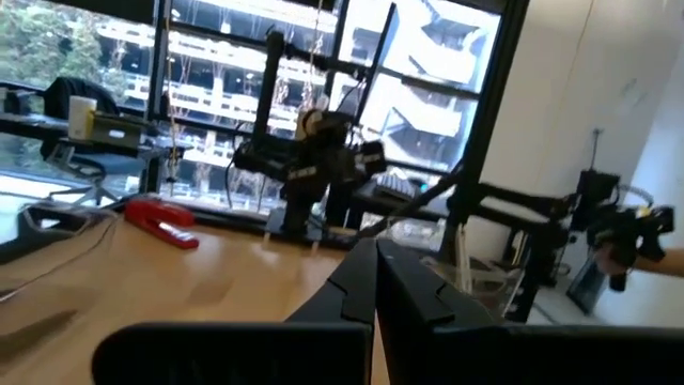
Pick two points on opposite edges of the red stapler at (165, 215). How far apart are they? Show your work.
Physical span ≈ 6.6 cm
Endpoints: (157, 237), (170, 204)
Apparent span = √((170 − 157)² + (237 − 204)²) = 35 px
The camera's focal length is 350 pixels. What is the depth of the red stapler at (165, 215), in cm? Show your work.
Depth = focal length × physical span / apparent span = 350 × 6.6 / 35 = 66.0 cm
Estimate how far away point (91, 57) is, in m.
2.847
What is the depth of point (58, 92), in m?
2.394
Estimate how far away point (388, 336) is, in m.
0.089
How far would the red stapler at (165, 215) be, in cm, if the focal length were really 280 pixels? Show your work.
Depth = focal length × physical span / apparent span = 280 × 6.6 / 35 = 52.8 cm
